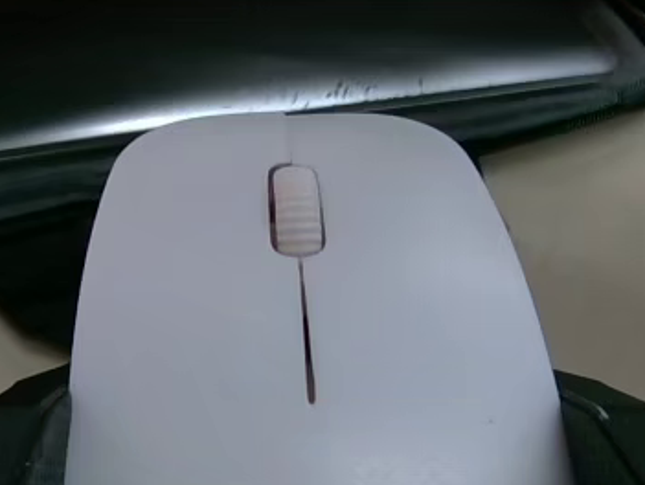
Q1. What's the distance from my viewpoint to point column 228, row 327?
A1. 8.5 centimetres

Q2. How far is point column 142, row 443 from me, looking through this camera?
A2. 7.6 centimetres

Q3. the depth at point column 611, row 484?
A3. 7.4 centimetres

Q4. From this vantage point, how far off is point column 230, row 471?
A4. 7.5 centimetres

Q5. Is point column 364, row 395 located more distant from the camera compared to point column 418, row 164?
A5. no

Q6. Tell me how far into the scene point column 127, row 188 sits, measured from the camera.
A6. 10.3 centimetres

